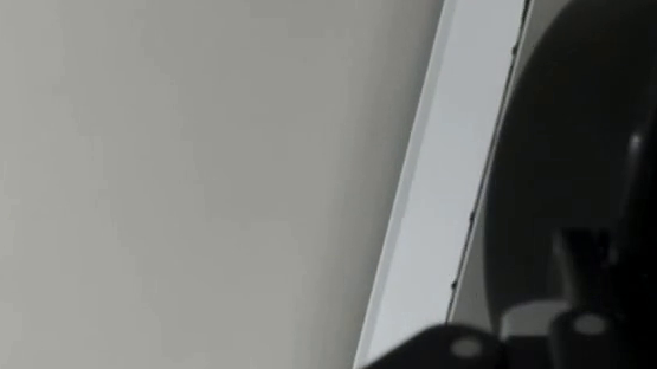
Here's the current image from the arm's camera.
[request] Camera distance of the surface at (481, 357)?
[reply] 115 millimeters
[request] Verify: the surface at (17, 114) has smaller depth from the camera than the surface at (342, 10).
[reply] Yes
[request] the depth at the surface at (217, 142)?
[reply] 285 millimeters
